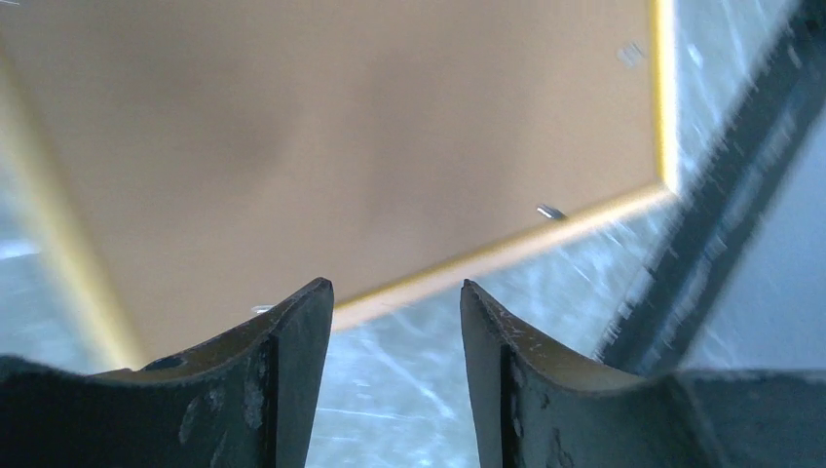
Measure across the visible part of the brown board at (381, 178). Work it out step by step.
Real span ≈ 43.3 cm
Endpoints: (61, 178), (660, 178)
Span in the image = 660 - 61 = 599 px
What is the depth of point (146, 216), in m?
0.241
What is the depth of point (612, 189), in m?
0.353
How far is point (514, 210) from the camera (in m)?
0.325
